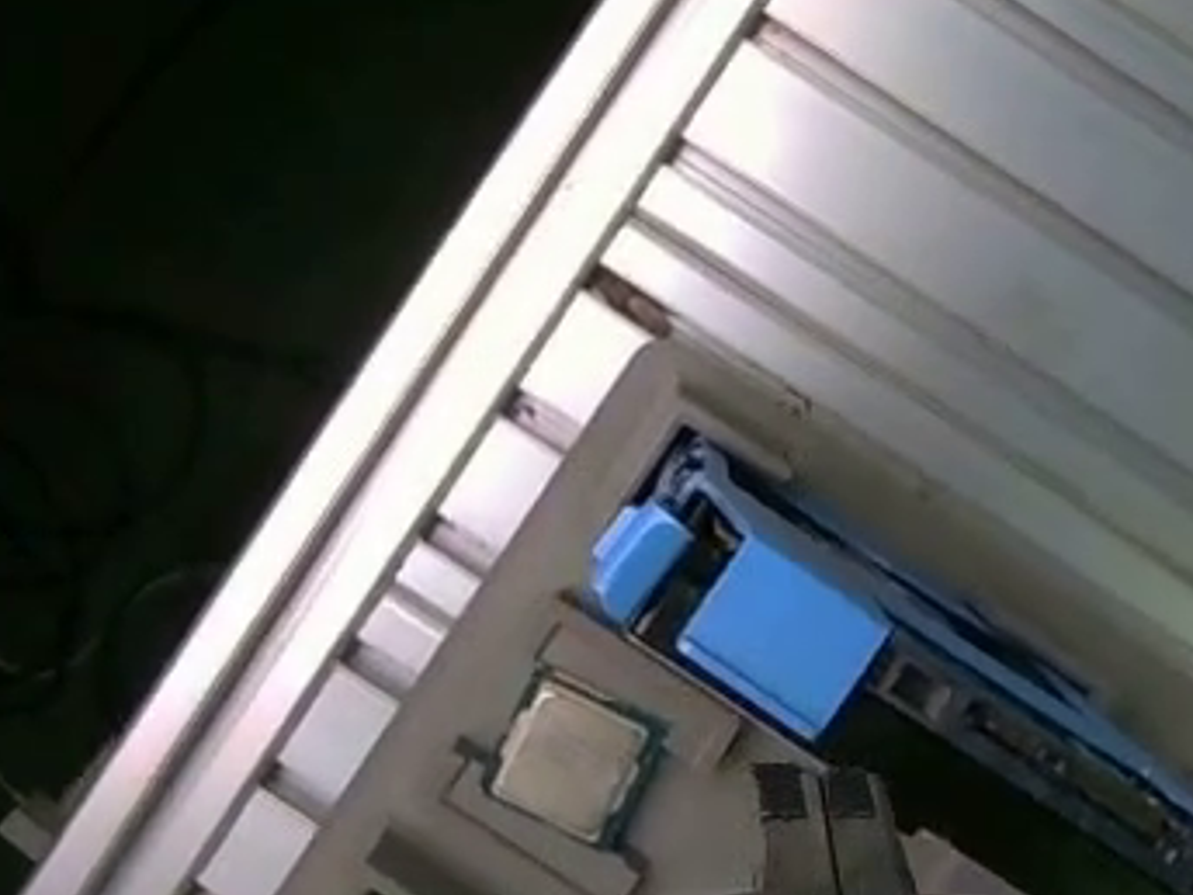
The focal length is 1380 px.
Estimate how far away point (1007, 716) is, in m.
0.21
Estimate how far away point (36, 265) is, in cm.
118.6
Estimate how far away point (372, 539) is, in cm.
36.7
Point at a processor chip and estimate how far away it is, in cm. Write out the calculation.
Location: (570, 754)
Edges: (508, 728), (635, 792)
Size in pixels = √((635 - 508)² + (792 - 728)²) = 142 px
Real size ≈ 3.6 cm
Distance = focal length · real size / size in pixels = 1380 · 3.6 / 142 = 35.0 cm
